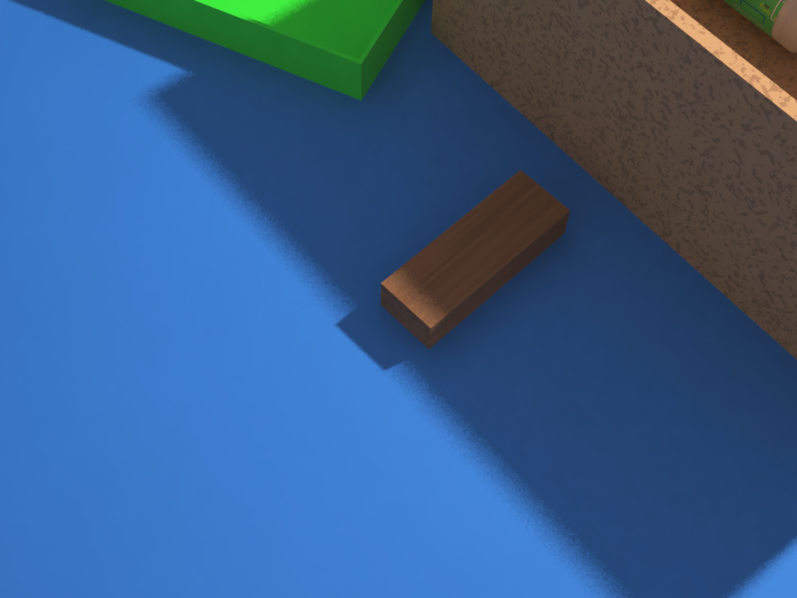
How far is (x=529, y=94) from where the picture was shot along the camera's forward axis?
0.580 meters

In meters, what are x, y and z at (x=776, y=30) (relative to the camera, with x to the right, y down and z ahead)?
(0.186, -0.132, 0.595)

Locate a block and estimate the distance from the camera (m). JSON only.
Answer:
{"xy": [473, 258], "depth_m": 0.531}

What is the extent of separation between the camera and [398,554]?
483mm

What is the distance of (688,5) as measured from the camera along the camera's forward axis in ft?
2.068

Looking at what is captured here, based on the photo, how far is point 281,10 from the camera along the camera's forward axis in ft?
2.044

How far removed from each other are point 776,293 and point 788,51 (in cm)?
16.4

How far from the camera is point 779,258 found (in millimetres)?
499

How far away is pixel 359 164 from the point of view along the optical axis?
579 mm

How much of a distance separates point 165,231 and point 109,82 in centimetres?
9.5

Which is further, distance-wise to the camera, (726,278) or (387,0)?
(387,0)

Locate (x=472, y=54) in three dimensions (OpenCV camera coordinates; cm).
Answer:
(3.7, -12.1, 60.1)

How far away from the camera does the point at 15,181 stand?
570 millimetres

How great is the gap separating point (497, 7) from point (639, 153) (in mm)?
96

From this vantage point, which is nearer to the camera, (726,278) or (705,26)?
(726,278)

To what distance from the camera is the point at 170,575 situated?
0.477m

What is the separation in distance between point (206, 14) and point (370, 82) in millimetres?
87

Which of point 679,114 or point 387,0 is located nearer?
point 679,114
